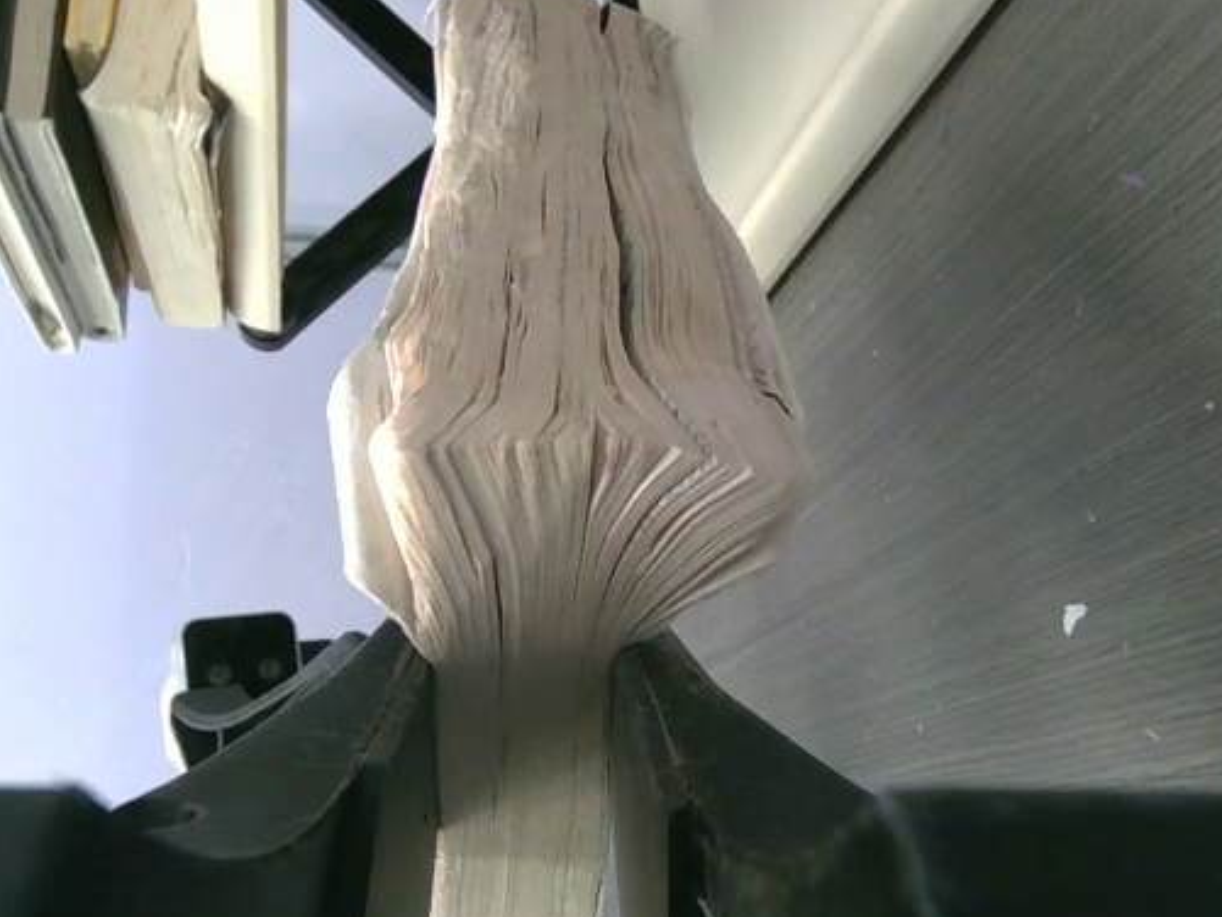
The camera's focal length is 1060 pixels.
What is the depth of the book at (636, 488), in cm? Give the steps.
True size ≈ 5.6 cm
Edge pixels: (344, 540), (808, 459)
Size in pixels = √((808 - 344)² + (540 - 459)²) = 471 px
Distance = focal length × true size / size in pixels = 1060 × 5.6 / 471 = 12.6 cm
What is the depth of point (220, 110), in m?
0.323
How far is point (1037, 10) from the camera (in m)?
0.293
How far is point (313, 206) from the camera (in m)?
0.965
